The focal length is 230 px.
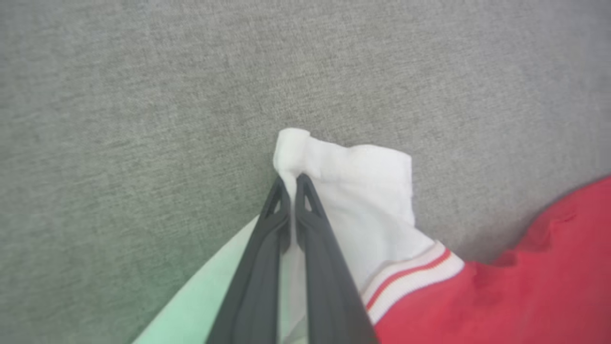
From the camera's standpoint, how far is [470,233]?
0.441ft

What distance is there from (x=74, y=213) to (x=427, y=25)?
0.202m

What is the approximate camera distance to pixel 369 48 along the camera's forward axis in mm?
127

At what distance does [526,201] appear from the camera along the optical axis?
0.146m

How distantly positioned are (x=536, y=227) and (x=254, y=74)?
189 mm

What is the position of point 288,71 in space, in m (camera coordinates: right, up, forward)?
(-0.008, 0.046, 0.117)

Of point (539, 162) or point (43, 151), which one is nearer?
point (43, 151)

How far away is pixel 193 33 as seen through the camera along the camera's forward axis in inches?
4.30

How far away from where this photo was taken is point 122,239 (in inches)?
3.79

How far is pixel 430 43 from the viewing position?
0.446ft

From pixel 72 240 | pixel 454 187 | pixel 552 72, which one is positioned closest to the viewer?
pixel 72 240

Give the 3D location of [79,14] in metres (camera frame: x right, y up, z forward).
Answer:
(-0.102, 0.068, 0.100)

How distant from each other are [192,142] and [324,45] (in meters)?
0.082

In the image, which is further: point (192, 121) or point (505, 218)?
point (505, 218)

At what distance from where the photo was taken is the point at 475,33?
14.5 centimetres

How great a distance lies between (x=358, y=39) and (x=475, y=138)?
91 millimetres

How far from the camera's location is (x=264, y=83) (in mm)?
114

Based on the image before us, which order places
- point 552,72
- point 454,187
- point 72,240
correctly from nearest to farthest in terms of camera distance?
point 72,240
point 454,187
point 552,72

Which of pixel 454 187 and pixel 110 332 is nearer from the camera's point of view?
pixel 110 332

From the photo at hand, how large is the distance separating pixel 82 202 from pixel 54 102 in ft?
0.147

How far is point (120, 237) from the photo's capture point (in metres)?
0.096

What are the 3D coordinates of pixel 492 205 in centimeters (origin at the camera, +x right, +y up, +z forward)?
(11.4, -2.6, 13.9)

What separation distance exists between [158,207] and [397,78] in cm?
13.5
